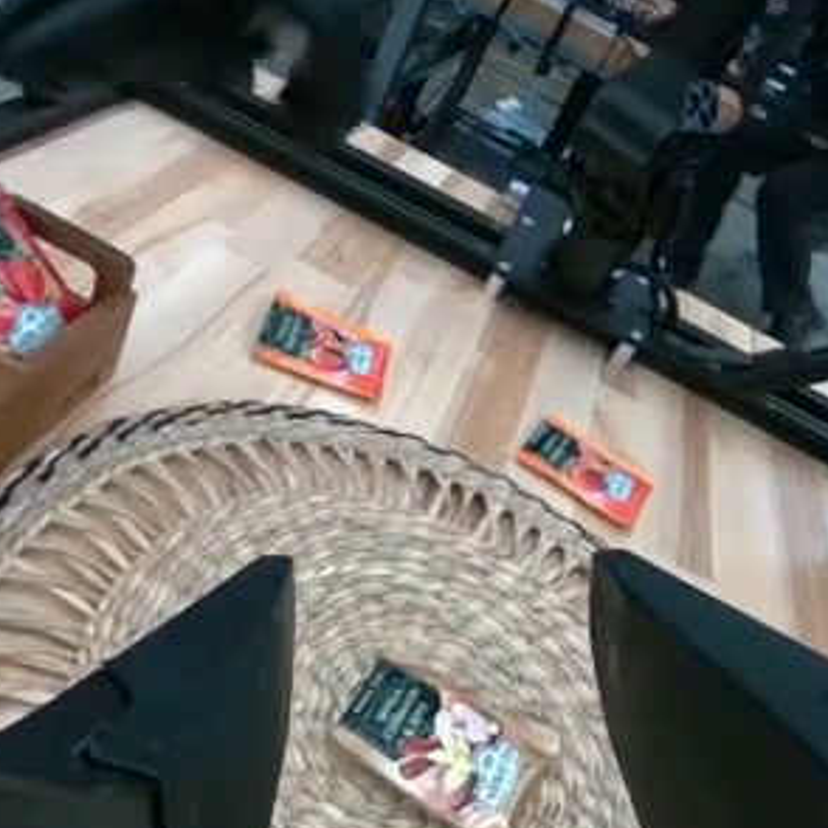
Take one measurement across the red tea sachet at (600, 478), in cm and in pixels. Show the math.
Actual size ~ 7.6 cm
Endpoints: (530, 434), (642, 505)
Apparent size = sqrt((642 - 530)**2 + (505 - 434)**2) = 133 px
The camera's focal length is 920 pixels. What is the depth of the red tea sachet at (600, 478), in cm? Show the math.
Distance = focal length * actual size / apparent size = 920 * 7.6 / 133 = 52.6 cm
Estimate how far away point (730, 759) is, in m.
0.074
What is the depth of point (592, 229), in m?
0.643
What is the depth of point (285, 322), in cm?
53.2
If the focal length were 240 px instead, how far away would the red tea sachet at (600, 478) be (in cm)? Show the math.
Distance = focal length * actual size / apparent size = 240 * 7.6 / 133 = 13.7 cm
